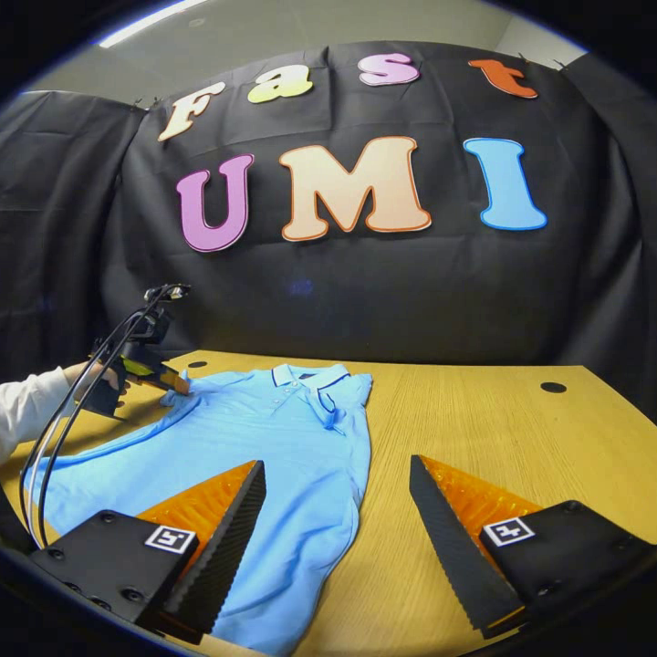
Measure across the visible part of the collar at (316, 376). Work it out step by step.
Physical size ~ 15.3 cm
Endpoints: (272, 376), (343, 377)
Size in pixels = sqrt((343 - 272)**2 + (377 - 376)**2) = 71 px
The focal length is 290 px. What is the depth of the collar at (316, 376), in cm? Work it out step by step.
Depth = focal length * physical size / size in pixels = 290 * 15.3 / 71 = 62.5 cm
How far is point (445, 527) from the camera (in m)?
0.08
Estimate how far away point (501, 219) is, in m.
0.54
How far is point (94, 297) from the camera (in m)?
0.79
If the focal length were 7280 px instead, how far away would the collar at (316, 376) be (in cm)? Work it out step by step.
Depth = focal length * physical size / size in pixels = 7280 * 15.3 / 71 = 1568.8 cm
